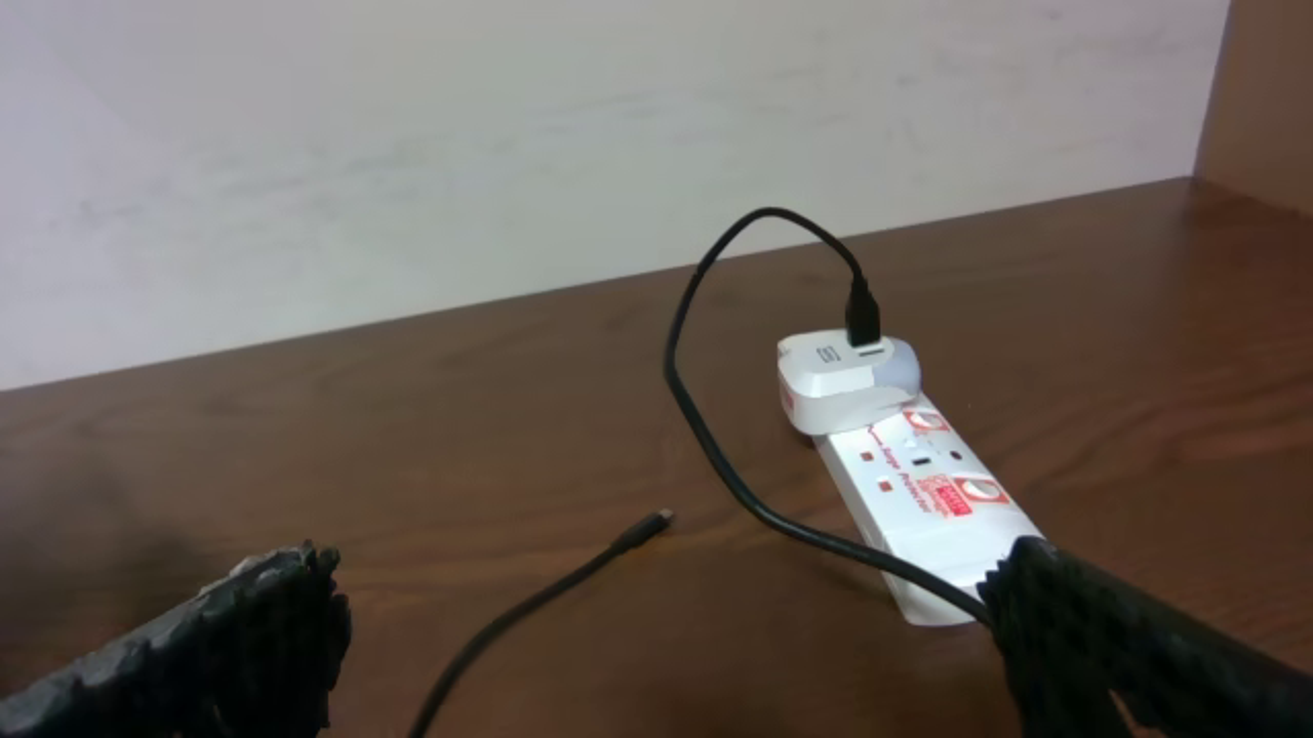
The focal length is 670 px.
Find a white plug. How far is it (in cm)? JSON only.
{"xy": [846, 386], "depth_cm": 33.0}
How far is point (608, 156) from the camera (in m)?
0.560
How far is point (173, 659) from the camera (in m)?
0.067
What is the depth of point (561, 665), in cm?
28.1
